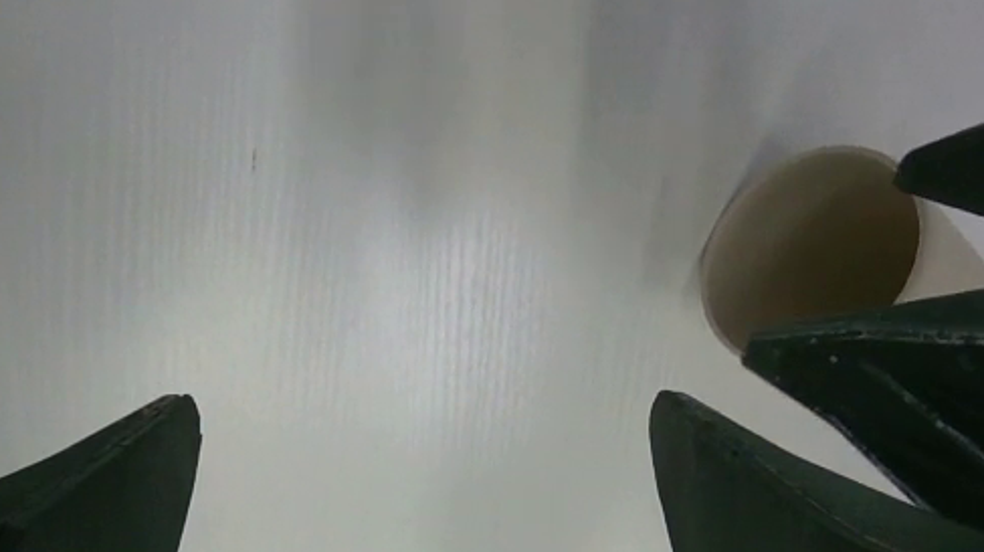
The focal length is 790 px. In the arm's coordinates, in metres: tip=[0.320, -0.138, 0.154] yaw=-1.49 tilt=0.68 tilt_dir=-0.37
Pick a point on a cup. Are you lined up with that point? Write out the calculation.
Cup: pixel (821, 239)
Going straight down, the gripper lands at: (296, 266)
Error right in the image ≈ 0.198 m
Error up in the image ≈ 0.001 m
Image right, in the arm's axes = (cos(yaw), sin(yaw)) = (cos(-1.49), sin(-1.49)) = (0.081, -0.997)
Image up, in the arm's axes = (-sin(yaw), cos(yaw)) = (0.997, 0.081)
Move = error right * image right + error up * image up = 0.198 * (0.081, -0.997) + 0.001 * (0.997, 0.081) = (0.017, -0.197) m
Goal = tip + move = (0.320, -0.138) + (0.017, -0.197) = (0.337, -0.335) m
Distance to move = sqrt(0.017^2 + (-0.197)^2) = 0.198 m
Lined up (within 0.02 m)? 0.198 >= 0.02, so no
